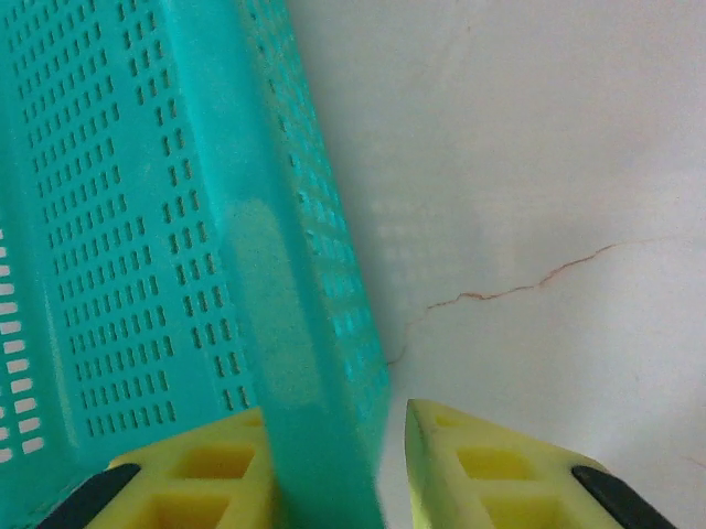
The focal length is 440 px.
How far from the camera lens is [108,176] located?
0.676 feet

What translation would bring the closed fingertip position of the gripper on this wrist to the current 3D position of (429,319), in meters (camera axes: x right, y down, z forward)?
(0.027, -0.014, 0.063)

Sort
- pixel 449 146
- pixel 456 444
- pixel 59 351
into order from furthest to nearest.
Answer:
pixel 59 351 > pixel 449 146 > pixel 456 444

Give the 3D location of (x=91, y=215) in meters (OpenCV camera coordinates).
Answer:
(-0.129, -0.024, 0.213)

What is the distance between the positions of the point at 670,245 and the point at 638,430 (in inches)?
2.25

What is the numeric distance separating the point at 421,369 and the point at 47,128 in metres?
0.224

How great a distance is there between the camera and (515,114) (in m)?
0.145

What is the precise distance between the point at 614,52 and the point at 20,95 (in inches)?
10.98

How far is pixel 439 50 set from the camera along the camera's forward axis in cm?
15.5

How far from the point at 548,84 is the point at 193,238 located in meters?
0.148

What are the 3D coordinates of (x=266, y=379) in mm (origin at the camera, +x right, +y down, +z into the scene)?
(-12, 16, 59)

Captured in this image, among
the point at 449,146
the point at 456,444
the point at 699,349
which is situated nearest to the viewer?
the point at 456,444

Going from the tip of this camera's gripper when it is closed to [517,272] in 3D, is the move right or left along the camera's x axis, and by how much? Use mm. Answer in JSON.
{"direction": "right", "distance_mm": 55}

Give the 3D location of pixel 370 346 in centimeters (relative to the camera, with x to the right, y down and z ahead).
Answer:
(0.6, 2.7, 14.2)

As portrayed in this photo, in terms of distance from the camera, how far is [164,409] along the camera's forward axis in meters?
0.196

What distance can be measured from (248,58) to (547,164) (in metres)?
0.111

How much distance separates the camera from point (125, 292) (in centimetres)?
20.5

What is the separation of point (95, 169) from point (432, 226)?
0.546 ft

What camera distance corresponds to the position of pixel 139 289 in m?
0.202

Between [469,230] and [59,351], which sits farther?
[59,351]

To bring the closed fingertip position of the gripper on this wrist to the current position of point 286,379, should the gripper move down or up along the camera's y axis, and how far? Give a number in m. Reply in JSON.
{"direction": "up", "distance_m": 0.018}

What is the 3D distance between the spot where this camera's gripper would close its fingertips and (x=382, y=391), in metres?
0.052

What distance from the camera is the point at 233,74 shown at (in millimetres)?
61

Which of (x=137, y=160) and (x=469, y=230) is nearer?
(x=469, y=230)

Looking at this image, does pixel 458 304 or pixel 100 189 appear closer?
pixel 458 304

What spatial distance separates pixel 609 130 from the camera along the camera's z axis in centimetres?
13.3

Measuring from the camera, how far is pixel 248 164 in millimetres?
60
